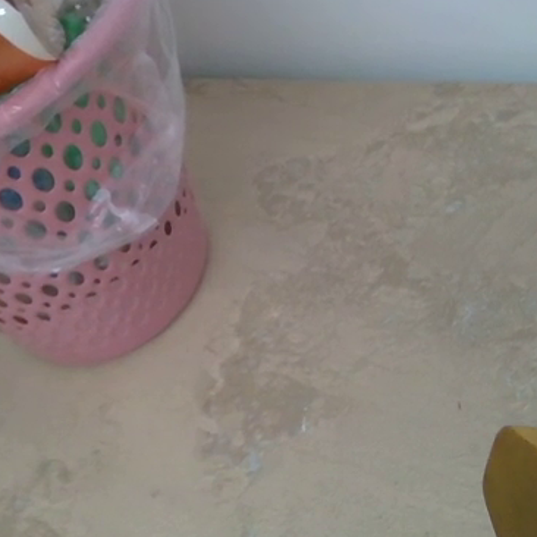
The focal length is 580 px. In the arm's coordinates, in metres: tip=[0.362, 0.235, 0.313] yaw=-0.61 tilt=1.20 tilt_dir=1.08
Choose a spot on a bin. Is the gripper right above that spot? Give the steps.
Bin: pixel (103, 294)
Going straight down, the gripper lands: below the picture
Gap right in the picture ≈ -0.125 m
Gap up in the picture ≈ 0.192 m
Picture right, in the arm's axes = (cos(yaw), sin(yaw)) = (cos(-0.61), sin(-0.61)) = (0.820, -0.573)
Picture up, in the arm's axes = (-sin(yaw), cos(yaw)) = (0.573, 0.820)
Move = gap right × picture right + gap up × picture up = -0.125 × (0.820, -0.573) + 0.192 × (0.573, 0.820) = (0.008, 0.229) m
New position = tip + move = (0.362, 0.235) + (0.008, 0.229) = (0.370, 0.464) m
Length of the move = √(0.008² + 0.229²) = 0.229 m
Lined up (within 0.02 m)? 0.229 ≥ 0.02, so no
